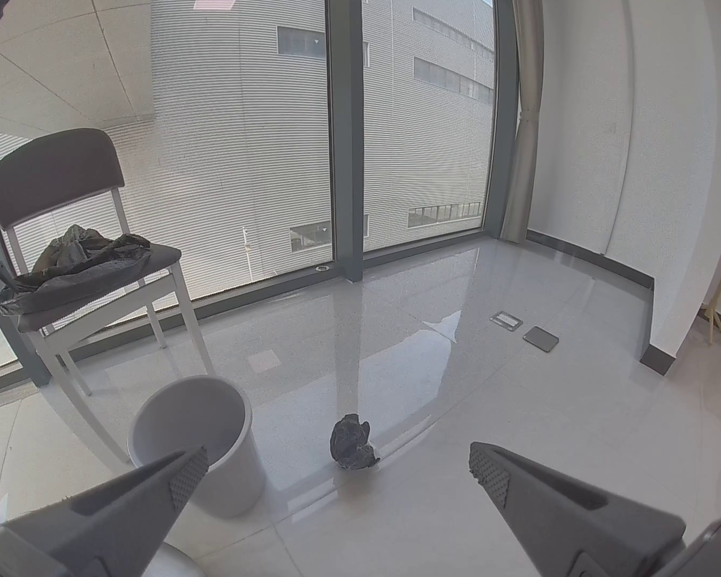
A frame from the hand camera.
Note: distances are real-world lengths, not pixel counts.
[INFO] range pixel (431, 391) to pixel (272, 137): 114.1 cm.
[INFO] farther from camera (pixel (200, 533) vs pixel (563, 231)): Pixel (563, 231).
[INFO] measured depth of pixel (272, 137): 106.5 cm.
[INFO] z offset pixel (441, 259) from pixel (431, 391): 96.4 cm.
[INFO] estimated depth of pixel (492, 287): 141.4 cm.
